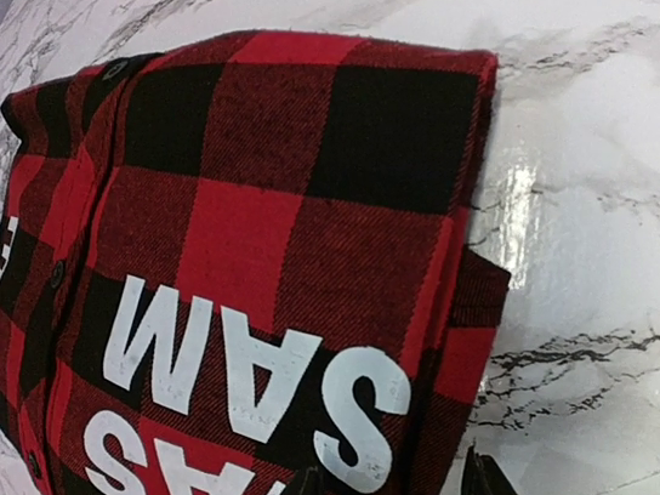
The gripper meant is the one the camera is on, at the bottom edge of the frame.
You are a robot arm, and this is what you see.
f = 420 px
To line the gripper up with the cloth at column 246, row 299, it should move 0.037 m left and 0.032 m up.
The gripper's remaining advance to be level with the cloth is 0.037 m.
